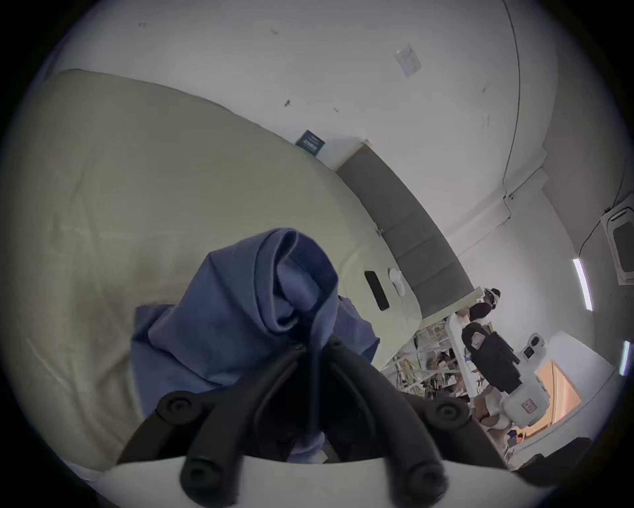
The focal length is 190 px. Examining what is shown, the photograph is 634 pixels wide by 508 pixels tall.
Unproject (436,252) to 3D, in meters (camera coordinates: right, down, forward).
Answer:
(0.562, -0.009, 0.776)

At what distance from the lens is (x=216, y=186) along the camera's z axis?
1.137ft

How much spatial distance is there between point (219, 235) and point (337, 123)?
113.7cm

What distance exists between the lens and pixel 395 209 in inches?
37.13

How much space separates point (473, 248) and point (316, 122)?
5094 mm

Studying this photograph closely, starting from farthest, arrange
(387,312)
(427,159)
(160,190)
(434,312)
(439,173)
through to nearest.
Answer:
(439,173) > (427,159) > (434,312) > (387,312) > (160,190)

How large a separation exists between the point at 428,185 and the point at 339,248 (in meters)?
2.06

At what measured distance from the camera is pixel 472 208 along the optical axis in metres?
3.24

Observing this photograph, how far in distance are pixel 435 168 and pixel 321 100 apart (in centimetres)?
154.8

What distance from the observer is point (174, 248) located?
0.22 m

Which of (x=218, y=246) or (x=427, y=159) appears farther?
(x=427, y=159)

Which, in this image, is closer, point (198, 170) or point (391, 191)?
point (198, 170)

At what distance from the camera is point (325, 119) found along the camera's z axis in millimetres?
973

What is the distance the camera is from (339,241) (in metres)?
0.62

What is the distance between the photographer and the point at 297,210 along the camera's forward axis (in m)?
0.54

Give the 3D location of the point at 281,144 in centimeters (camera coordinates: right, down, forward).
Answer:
(-17.6, -54.0, 80.7)

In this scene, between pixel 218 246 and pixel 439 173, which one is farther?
pixel 439 173

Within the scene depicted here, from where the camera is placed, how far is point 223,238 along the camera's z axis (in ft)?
0.97

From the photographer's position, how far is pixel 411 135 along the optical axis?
1.24 meters

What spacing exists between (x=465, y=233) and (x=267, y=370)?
17.411ft

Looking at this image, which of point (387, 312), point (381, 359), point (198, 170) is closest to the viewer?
point (198, 170)

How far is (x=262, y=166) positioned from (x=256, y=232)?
0.30 meters

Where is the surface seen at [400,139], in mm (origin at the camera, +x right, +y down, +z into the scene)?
(685, -949, 1264)
